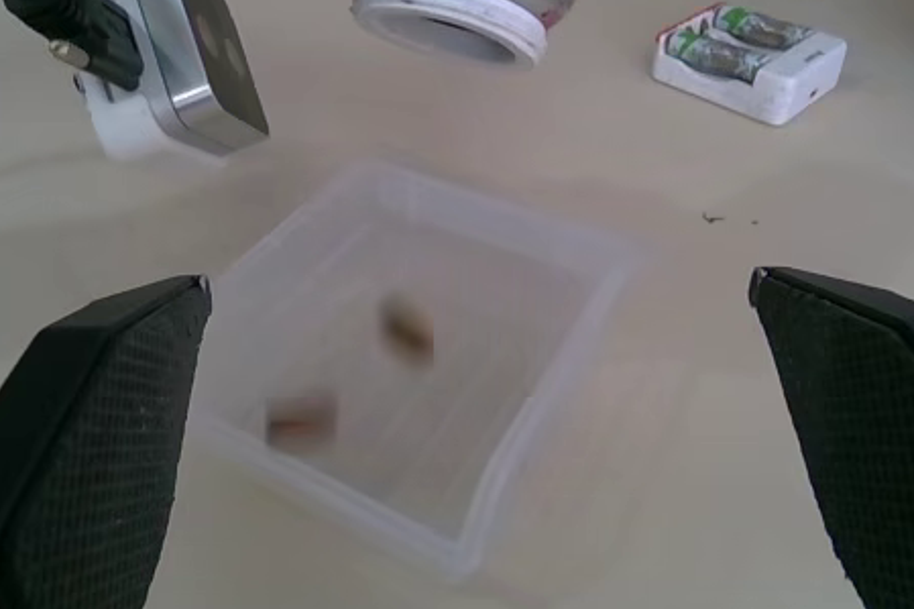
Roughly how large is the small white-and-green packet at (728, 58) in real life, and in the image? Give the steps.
True size ≈ 8.8 cm
Endpoints: (658, 37), (832, 89)
Size in the image = √((832 - 658)² + (89 - 37)²) = 182 px
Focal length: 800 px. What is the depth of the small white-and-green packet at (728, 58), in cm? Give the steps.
Distance = focal length · true size / size in the image = 800 · 8.8 / 182 = 38.7 cm
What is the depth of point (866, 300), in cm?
8.2
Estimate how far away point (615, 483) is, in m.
0.22
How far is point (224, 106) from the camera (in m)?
0.17
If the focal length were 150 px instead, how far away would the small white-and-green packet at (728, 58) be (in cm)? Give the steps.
Distance = focal length · true size / size in the image = 150 · 8.8 / 182 = 7.3 cm
